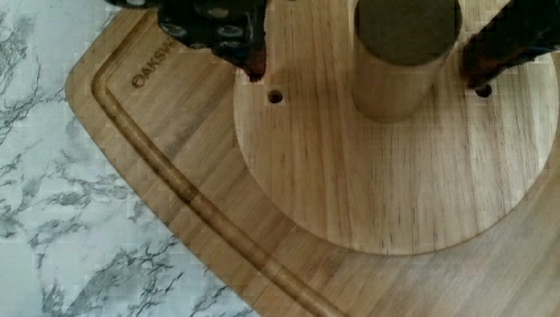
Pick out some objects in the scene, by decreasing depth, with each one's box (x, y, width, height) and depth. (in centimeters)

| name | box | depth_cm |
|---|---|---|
| wooden cutting board | [66, 11, 494, 305] | 22.4 |
| round wooden board | [234, 0, 325, 255] | 17.2 |
| wooden cylinder | [353, 0, 108, 123] | 11.7 |

